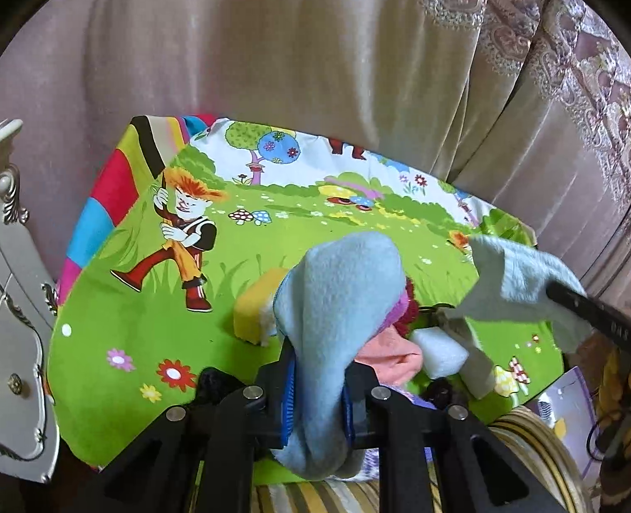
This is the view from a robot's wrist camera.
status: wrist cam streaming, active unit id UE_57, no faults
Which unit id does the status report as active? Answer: UE_57
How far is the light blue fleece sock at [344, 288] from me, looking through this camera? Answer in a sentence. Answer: That's 0.095 m.
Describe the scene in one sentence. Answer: Black gripper jaws hold a soft item over a pile of small cloth pieces, with a bright cartoon-print fabric and draped curtains behind and another black tool holding a pale cloth at the right.
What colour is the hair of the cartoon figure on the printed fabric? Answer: The cartoon figure's hair is orange.
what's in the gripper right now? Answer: A light blue fuzzy sock-like cloth
